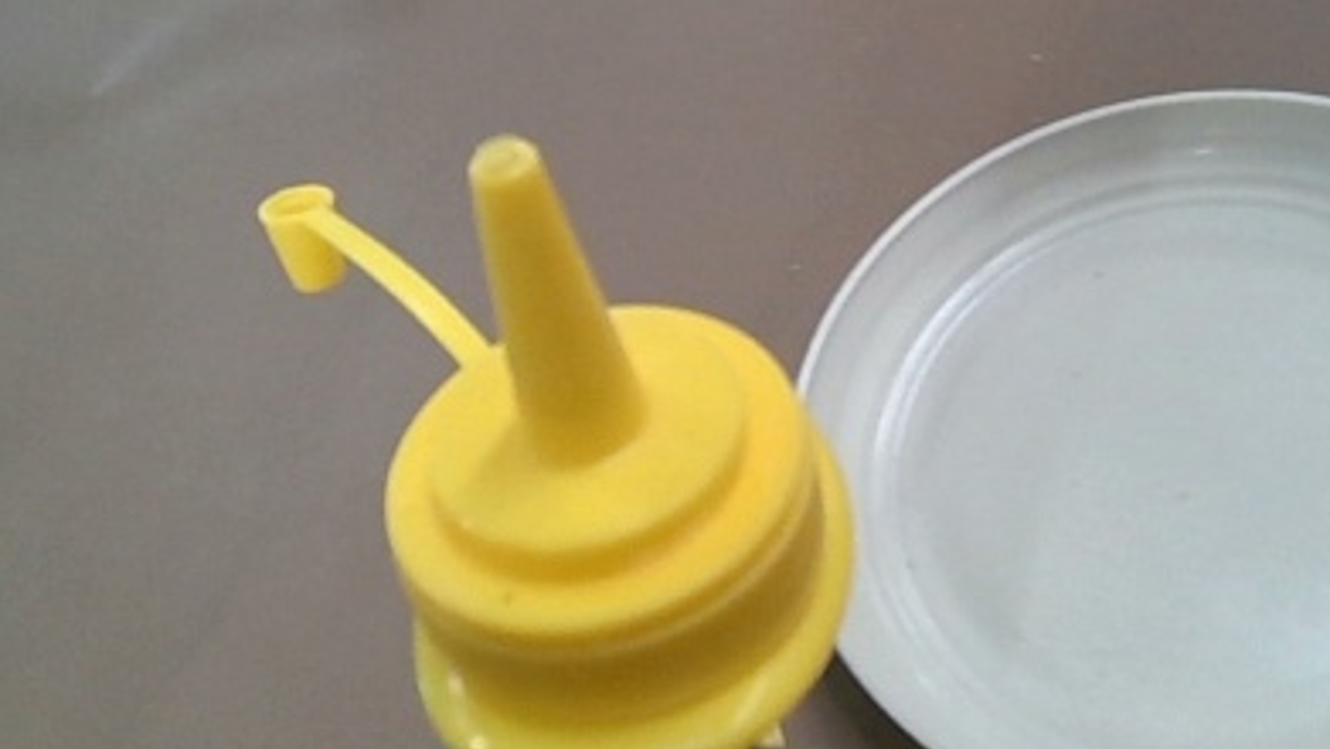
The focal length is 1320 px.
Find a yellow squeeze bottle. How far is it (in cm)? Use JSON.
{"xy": [620, 543], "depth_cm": 10.8}
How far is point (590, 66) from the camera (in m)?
0.509
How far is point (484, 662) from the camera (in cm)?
11.0
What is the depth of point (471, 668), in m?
0.112
